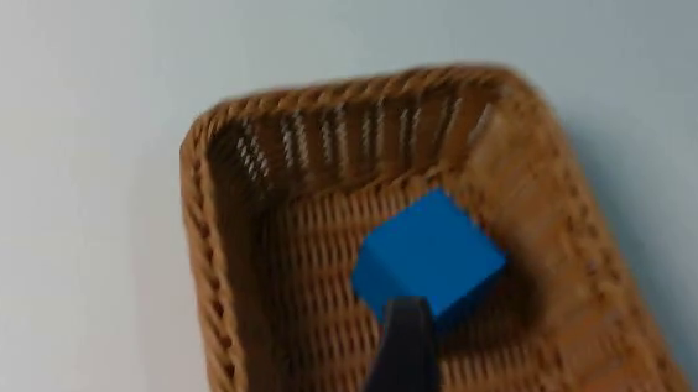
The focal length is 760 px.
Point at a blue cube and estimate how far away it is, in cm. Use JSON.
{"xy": [428, 252], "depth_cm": 36.2}
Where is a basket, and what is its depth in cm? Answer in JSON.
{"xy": [293, 172], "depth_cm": 42.8}
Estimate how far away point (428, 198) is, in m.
0.379
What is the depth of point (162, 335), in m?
0.390
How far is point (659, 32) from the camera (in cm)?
54.9
